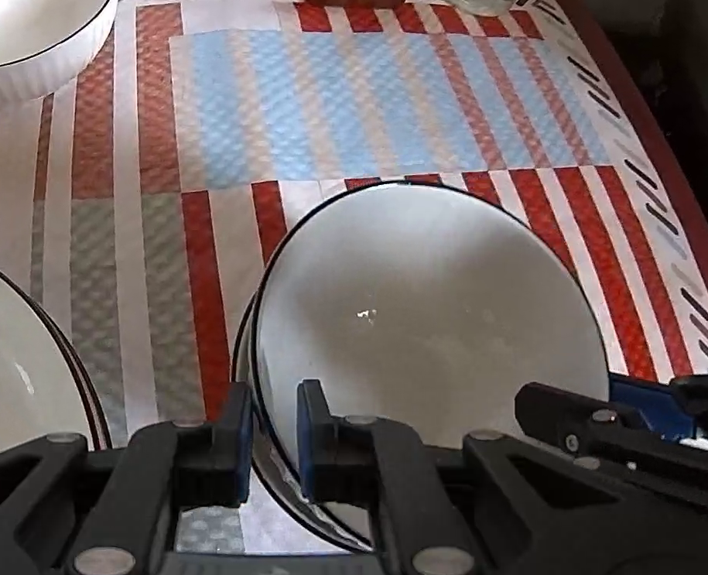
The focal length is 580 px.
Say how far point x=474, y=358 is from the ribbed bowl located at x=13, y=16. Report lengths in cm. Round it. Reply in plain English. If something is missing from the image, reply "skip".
The 3D distance between point x=474, y=358 and the ribbed bowl located at x=13, y=16 comes to 30 cm.

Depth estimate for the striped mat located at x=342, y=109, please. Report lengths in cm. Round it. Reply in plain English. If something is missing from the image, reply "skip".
The depth of the striped mat located at x=342, y=109 is 31 cm.

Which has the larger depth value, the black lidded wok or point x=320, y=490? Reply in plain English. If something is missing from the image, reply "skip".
skip

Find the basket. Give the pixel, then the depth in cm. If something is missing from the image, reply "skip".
skip

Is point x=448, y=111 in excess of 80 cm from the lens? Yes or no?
no

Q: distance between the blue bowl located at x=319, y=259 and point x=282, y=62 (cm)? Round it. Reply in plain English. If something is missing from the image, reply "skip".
skip

